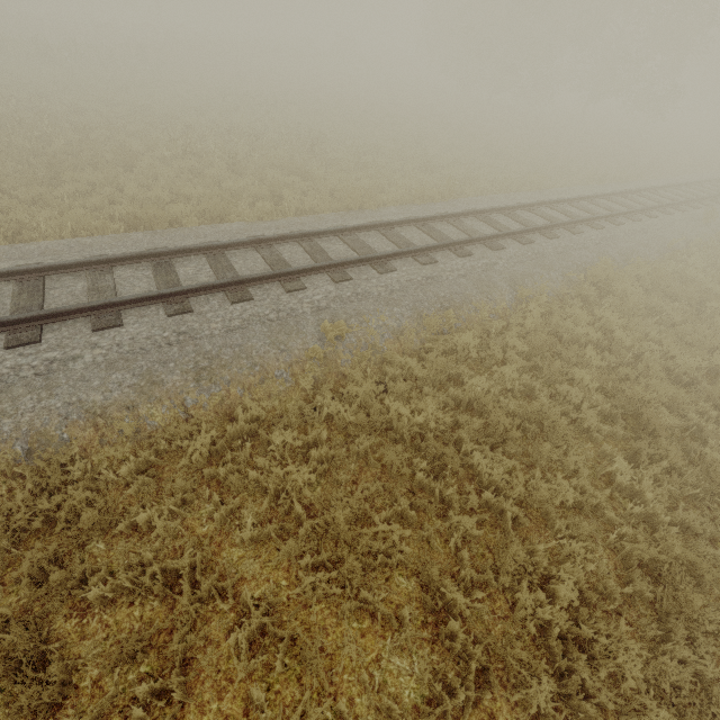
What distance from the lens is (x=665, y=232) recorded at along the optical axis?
12969 mm

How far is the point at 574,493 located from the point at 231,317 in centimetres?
614

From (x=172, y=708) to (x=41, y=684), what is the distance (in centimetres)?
123

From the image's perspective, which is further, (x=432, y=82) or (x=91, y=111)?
(x=432, y=82)

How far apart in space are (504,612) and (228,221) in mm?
10225

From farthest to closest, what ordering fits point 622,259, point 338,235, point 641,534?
point 622,259 → point 338,235 → point 641,534

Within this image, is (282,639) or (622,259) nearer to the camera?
(282,639)

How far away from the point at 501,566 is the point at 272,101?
26.5 metres

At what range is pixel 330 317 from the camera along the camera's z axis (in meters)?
6.96

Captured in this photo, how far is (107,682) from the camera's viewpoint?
3369 millimetres

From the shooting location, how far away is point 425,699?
11.6 ft

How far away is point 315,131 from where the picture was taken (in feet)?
58.8

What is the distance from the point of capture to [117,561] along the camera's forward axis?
4.08 metres

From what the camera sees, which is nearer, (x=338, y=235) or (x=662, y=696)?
(x=662, y=696)

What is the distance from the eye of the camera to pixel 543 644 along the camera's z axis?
3955 millimetres

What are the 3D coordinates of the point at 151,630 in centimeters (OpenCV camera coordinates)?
(-207, 268, 356)

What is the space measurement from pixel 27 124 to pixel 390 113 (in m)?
20.8

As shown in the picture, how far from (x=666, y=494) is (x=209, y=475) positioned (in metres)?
6.72

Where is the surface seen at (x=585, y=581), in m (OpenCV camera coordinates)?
(2.60, 2.55, 4.16)

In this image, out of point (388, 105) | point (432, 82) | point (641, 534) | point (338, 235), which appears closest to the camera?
point (641, 534)

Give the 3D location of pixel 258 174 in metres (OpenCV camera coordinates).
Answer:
(-3.56, -6.46, 12.57)

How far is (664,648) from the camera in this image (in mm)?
3893

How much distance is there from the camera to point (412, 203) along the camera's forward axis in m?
13.2
